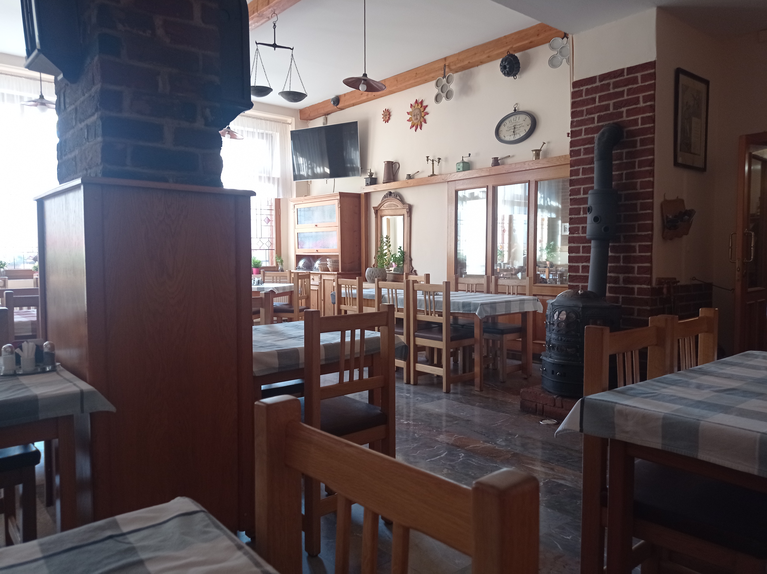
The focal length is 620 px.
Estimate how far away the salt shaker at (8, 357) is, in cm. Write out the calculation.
Edge pixels: (8, 343), (8, 374)
True size ≈ 9.9 cm
Apparent size = 374 - 343 = 31 px
Depth = focal length * true size / apparent size = 620 * 9.9 / 31 = 198.0 cm
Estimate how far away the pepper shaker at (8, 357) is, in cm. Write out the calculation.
Edge pixels: (8, 343), (8, 374)
True size ≈ 9.9 cm
Apparent size = 374 - 343 = 31 px
Depth = focal length * true size / apparent size = 620 * 9.9 / 31 = 198.0 cm
